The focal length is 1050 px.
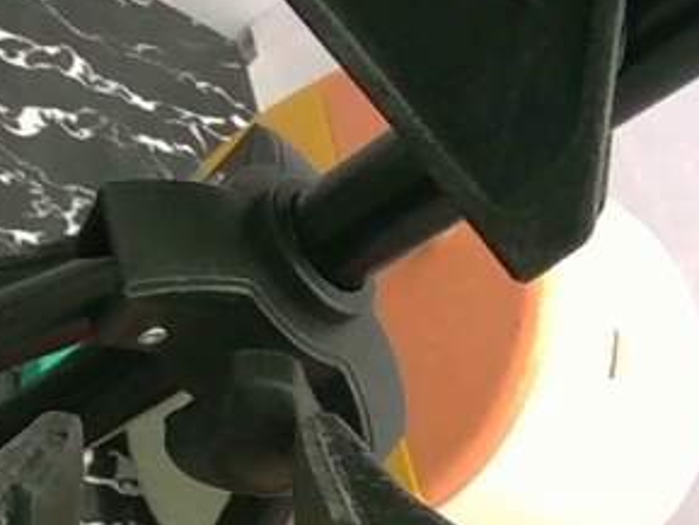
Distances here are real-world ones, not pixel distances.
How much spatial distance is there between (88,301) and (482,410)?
25.1cm

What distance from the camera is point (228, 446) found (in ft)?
0.500

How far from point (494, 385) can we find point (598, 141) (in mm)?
259

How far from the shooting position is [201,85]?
778mm

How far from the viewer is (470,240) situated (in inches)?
16.43

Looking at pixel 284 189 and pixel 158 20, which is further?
pixel 158 20

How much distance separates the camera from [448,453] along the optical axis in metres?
0.394

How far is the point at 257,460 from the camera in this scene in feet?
0.506

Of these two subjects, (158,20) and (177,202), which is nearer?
(177,202)

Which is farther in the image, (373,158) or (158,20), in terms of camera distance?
(158,20)

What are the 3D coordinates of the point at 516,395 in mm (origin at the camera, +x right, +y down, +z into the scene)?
(59, 49, 389)

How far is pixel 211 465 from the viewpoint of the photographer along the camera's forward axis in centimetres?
15.5

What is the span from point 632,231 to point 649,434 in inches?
3.82

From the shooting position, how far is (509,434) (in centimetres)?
39.0

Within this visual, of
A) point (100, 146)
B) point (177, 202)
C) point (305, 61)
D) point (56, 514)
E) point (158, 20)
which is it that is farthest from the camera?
point (305, 61)

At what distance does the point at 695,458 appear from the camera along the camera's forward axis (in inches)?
19.96

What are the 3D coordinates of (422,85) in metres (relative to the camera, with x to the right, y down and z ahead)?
(0.009, -0.023, 0.141)

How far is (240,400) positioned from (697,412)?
0.396m

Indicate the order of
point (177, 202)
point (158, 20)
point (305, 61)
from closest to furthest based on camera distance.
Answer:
1. point (177, 202)
2. point (158, 20)
3. point (305, 61)

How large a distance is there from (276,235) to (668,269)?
0.395 m

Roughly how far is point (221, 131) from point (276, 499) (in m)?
0.602

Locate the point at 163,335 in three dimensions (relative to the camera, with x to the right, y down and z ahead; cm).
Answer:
(-2.9, 1.1, 16.1)

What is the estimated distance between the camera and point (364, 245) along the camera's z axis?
0.546ft
